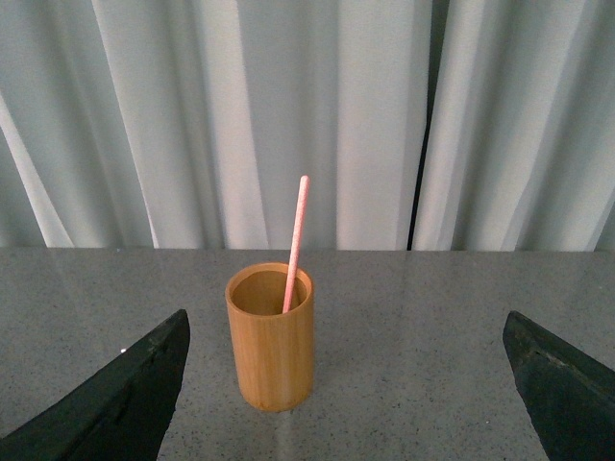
From this photo, how wide is the holder? Tell me briefly.
=> Something like 7.4 cm.
How far would I have to move to get from the pinkish chopstick at pixel (x=297, y=239) to the holder at pixel (x=270, y=338) in a straight line? Tell me briefly.
=> Roughly 9.6 cm.
The holder length? Answer in a sentence.
=> That's around 14.7 cm.
How far away does the pinkish chopstick sit from the point where this was shot? Tell me briefly.
=> 36.8 cm or so.
